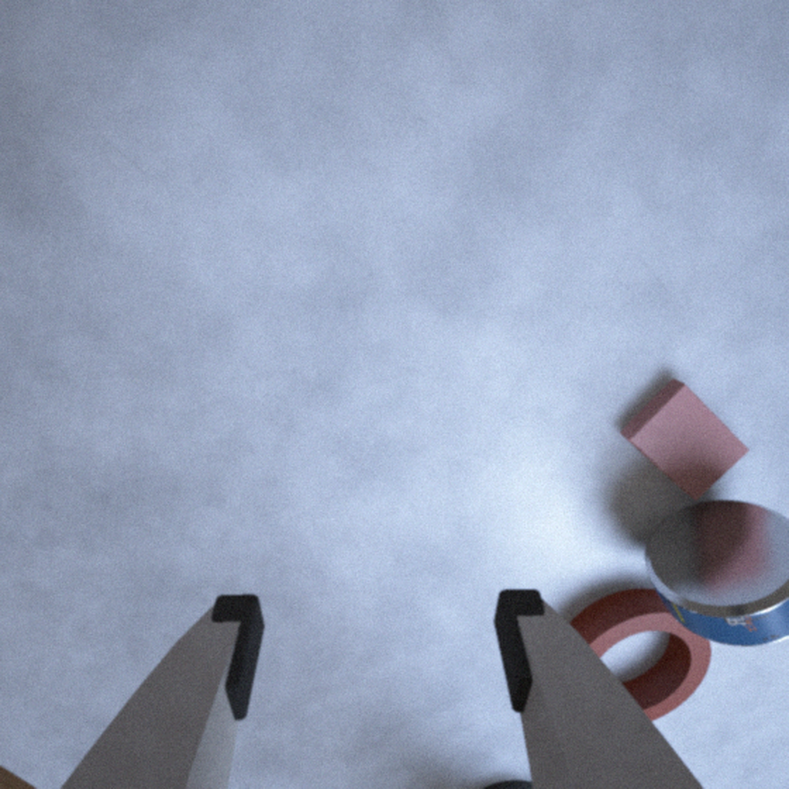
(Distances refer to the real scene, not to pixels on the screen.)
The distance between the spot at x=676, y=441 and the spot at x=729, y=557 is 71 mm.
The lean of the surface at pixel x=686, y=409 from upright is 90°.
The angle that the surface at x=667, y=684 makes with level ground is 90°.
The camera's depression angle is 69°.
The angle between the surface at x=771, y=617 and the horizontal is 9°.
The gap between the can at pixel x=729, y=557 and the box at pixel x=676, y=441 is 7 mm.
